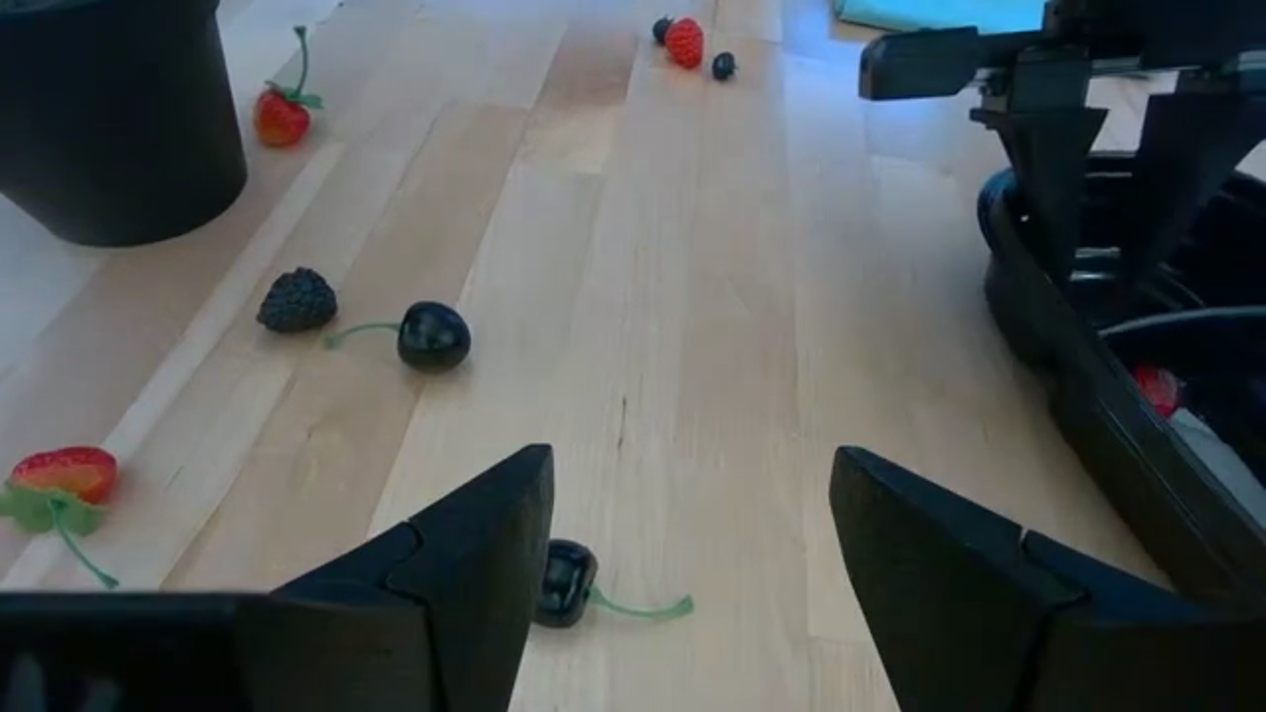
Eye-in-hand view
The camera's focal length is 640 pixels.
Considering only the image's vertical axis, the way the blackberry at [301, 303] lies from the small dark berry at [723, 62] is down.
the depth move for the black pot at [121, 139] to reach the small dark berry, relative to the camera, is farther
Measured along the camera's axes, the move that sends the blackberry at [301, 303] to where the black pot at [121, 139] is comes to 58 mm to the left, 57 mm up and 10 mm back.
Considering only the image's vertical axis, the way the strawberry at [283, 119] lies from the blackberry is up.
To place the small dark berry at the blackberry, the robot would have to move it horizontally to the left in the image.
